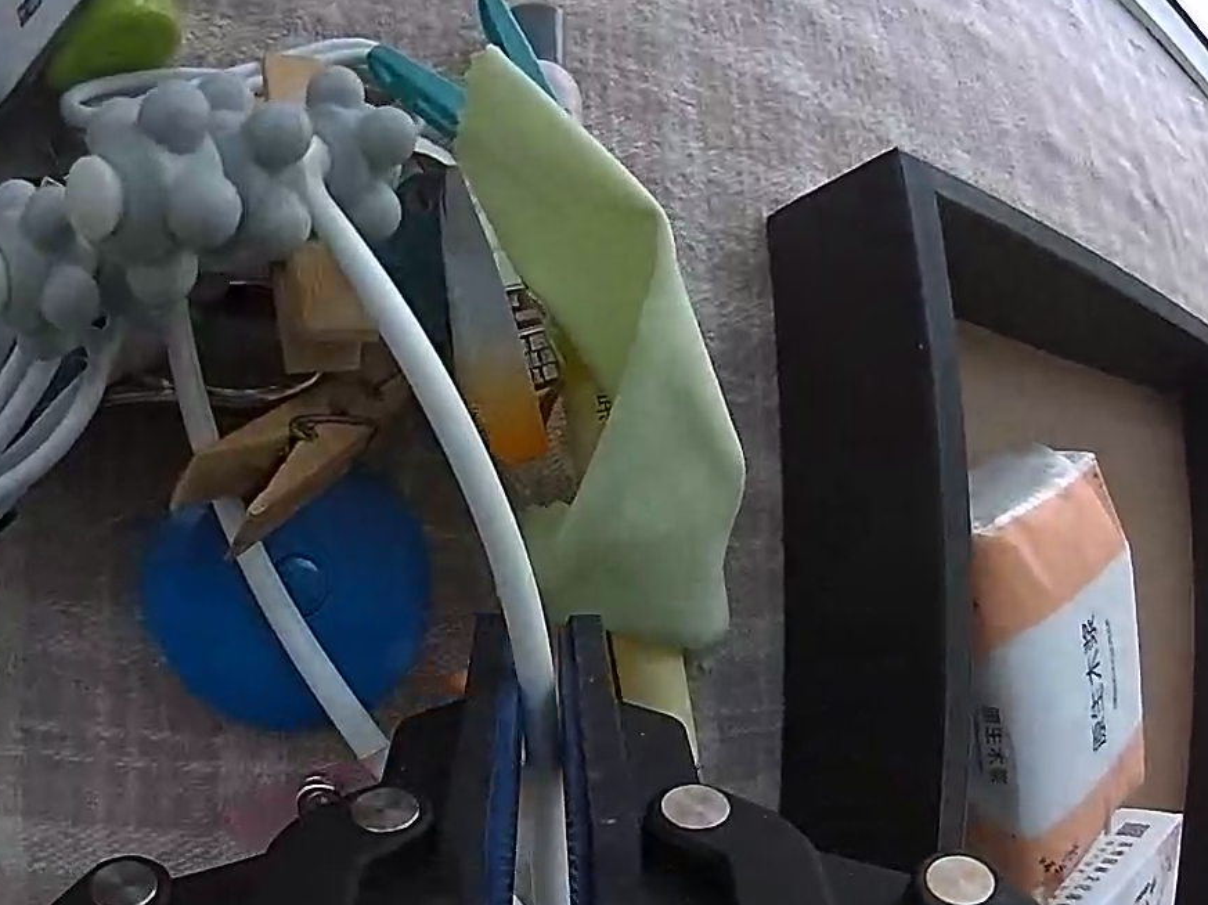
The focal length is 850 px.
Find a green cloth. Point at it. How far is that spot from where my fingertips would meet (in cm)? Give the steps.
Where the fingertips would meet: pixel (541, 638), depth: about 13.1 cm
Green cloth: pixel (637, 550), depth: about 12.9 cm
Ahead = object depth - fingertip depth = 12.9 - 13.1 = -0.2 cm
Right of the fingertips: about 1.5 cm
Down from the fingertips: about -1.4 cm
Distance = sqrt(ahead^2 + right^2 + down^2) = sqrt((-0.2)^2 + 1.5^2 + (-1.4)^2) = 2.1 cm
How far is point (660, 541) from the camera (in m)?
0.13
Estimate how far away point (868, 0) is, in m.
0.27
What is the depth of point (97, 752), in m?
0.12
